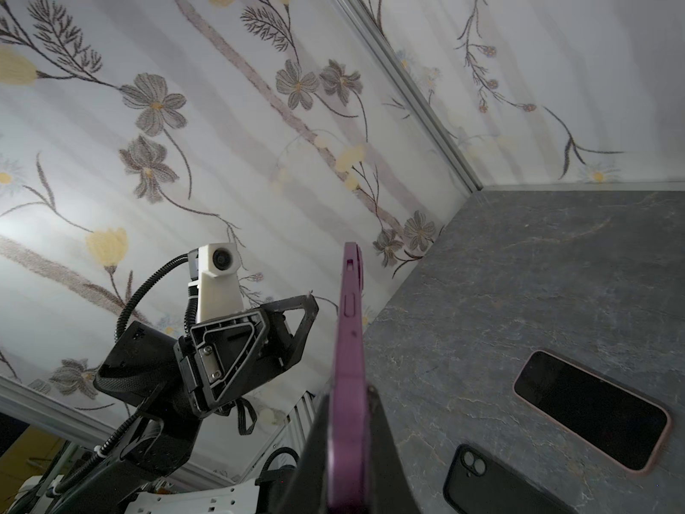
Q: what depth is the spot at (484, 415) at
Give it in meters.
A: 0.443 m.
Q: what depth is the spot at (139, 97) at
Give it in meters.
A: 0.571 m.
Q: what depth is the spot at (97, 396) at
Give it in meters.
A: 0.643 m.
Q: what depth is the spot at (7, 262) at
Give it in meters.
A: 0.555 m.
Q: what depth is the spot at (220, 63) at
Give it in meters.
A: 0.603 m.
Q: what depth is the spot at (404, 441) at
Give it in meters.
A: 0.513 m.
